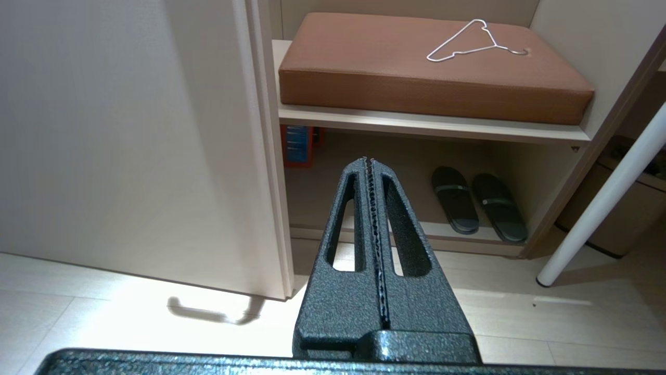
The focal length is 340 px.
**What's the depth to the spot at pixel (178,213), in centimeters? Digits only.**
71.6

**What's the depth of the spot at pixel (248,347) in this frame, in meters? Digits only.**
0.798

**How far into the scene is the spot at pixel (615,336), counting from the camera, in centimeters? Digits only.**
82.4

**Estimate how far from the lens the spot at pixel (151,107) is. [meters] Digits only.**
0.545

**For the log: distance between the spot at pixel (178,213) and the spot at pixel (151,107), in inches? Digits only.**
10.0

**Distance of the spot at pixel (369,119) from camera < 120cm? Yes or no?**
yes

